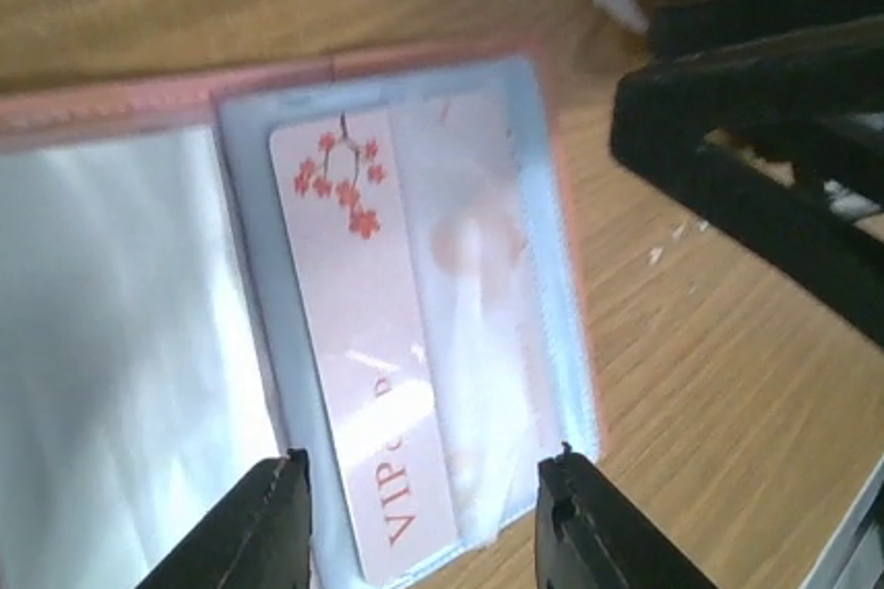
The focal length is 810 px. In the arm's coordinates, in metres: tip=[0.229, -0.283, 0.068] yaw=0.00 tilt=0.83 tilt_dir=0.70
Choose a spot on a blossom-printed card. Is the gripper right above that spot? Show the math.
Blossom-printed card: pixel (333, 164)
Spot straight below the gripper: (208, 430)
Gap right in the image ≈ 0.019 m
Gap up in the image ≈ 0.046 m
Image right, in the arm's axes = (cos(yaw), sin(yaw)) = (cos(0.00), sin(0.00)) = (1.000, 0.000)
Image up, in the arm's axes = (-sin(yaw), cos(yaw)) = (0.000, 1.000)
Move = gap right × image right + gap up × image up = 0.019 × (1.000, 0.000) + 0.046 × (0.000, 1.000) = (0.019, 0.046) m
New position = tip + move = (0.229, -0.283) + (0.019, 0.046) = (0.248, -0.237) m
Length of the move = √(0.019² + 0.046²) = 0.050 m
Lined up (within 0.02 m)? 0.050 ≥ 0.02, so no
